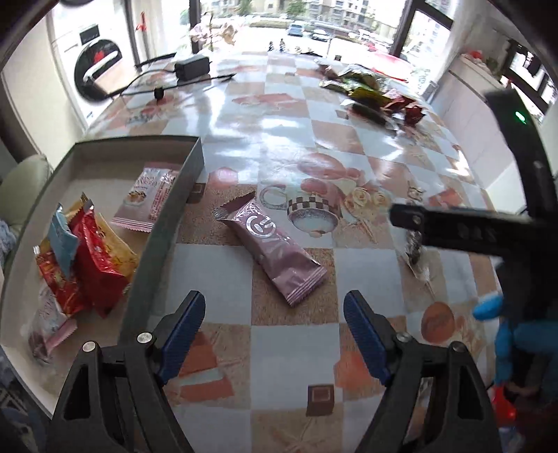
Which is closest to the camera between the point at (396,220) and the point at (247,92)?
The point at (396,220)
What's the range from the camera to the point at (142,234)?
0.158 metres
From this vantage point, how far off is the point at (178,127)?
0.232 metres
